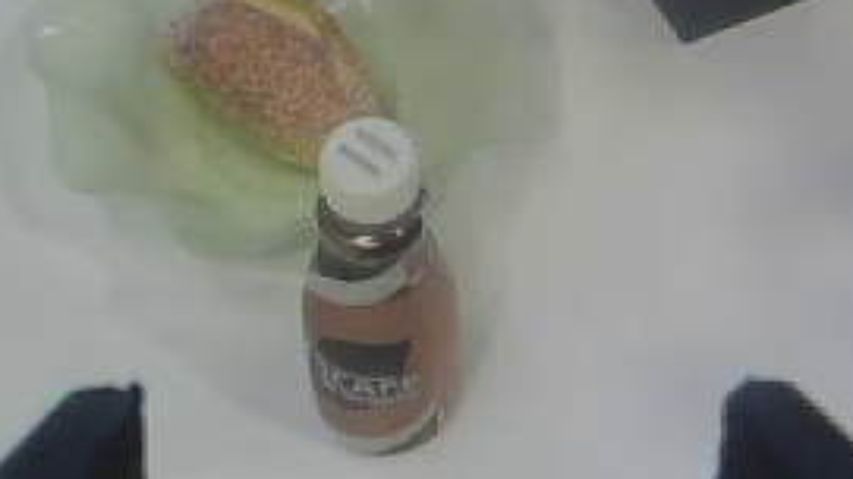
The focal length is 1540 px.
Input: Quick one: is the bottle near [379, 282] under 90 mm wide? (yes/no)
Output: Yes.
